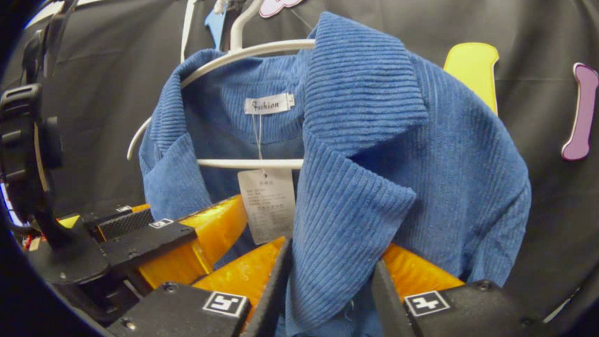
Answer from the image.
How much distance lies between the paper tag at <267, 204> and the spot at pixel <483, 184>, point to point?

roughly 176 mm

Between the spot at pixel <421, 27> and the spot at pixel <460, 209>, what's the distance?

roughly 567 mm

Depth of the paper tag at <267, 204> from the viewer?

roughly 207 mm

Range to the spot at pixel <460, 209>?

roughly 106 mm

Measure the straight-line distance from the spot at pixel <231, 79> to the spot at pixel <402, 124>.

roughly 165 mm

